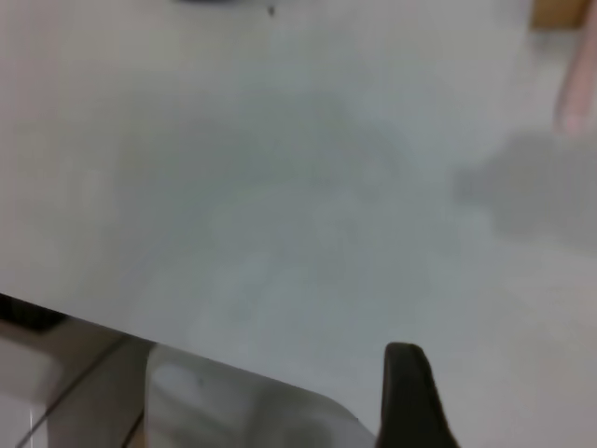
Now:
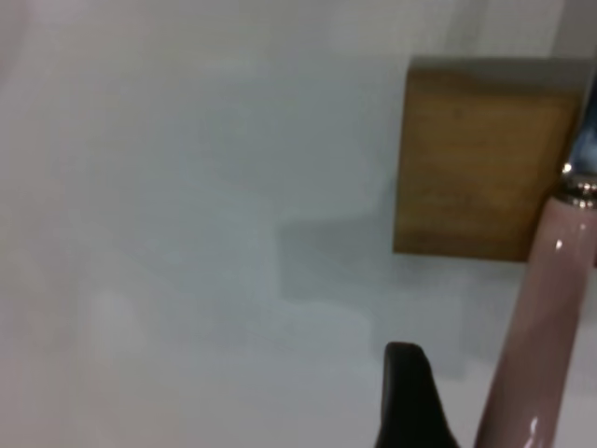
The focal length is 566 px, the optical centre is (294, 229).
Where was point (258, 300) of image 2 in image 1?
[447, 91]
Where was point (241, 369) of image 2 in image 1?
[429, 134]
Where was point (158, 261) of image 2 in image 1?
[397, 68]
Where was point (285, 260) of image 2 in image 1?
[467, 67]
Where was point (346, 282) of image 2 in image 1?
[497, 79]
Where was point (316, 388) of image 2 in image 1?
[470, 147]
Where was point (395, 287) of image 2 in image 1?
[524, 83]
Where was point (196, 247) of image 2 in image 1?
[419, 60]
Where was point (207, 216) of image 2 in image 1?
[429, 41]
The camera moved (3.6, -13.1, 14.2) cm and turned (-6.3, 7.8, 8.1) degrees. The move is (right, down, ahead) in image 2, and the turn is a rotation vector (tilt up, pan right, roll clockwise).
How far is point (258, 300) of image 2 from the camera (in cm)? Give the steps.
Match in image 1: (447, 91)
Lens distortion: small
Without the rotation = (447, 91) rotated by (6.3, -7.8, -8.1) degrees = (345, 12)
Disparity in y = 12 - 300 = -288 px
Pixels from centre = 12 - 229 = -217 px
Depth = (focal length * move down - pixels from centre * move ahead) / disparity = (566 * (-13.1) - (-217) * 14.2) / (-288) = (-7414.6 - (-3081.4)) / (-288) = -4333.2 / (-288) = 15.0 cm
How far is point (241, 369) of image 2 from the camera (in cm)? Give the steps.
Match in image 1: (429, 134)
Lens distortion: small
Without the rotation = (429, 134) rotated by (6.3, -7.8, -8.1) degrees = (333, 58)
Disparity in y = 58 - 369 = -311 px
Pixels from centre = 58 - 229 = -171 px
Depth = (focal length * move down - pixels from centre * move ahead) / disparity = (566 * (-13.1) - (-171) * 14.2) / (-311) = (-7414.6 - (-2428.2)) / (-311) = -4986.4 / (-311) = 16.0 cm
